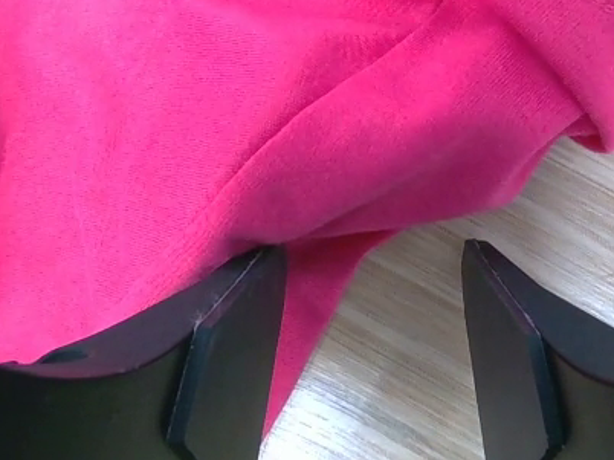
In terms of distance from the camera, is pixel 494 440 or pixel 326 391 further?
pixel 326 391

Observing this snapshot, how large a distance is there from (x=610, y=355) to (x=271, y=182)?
0.264 feet

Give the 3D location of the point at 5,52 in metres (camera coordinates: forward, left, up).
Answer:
(0.164, 0.079, 0.047)

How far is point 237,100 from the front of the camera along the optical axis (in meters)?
0.147

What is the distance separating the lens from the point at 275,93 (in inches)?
5.62

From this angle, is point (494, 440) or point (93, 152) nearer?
point (494, 440)

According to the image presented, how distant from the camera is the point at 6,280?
171 mm

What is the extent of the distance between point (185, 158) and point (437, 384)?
0.087 m

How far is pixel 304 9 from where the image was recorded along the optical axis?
14.1cm

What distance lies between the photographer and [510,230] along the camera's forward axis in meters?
0.146

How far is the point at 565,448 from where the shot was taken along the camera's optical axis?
68mm

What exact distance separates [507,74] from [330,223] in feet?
0.179

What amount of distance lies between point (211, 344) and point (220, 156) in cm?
6.8

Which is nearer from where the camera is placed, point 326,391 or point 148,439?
point 148,439

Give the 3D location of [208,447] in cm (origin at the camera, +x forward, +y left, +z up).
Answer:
(9.3, 1.4, -3.2)

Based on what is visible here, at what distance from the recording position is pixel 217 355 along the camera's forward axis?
96 mm

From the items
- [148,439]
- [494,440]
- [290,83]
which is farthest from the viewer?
[290,83]

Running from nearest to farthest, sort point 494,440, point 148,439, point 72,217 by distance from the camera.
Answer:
point 148,439, point 494,440, point 72,217

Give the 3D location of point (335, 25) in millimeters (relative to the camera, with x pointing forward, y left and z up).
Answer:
(139, -7, 49)

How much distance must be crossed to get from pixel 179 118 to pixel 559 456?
116 millimetres

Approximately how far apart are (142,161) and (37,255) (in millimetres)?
40

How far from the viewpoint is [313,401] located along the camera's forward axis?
0.165 meters

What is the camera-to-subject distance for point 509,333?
9.6 cm
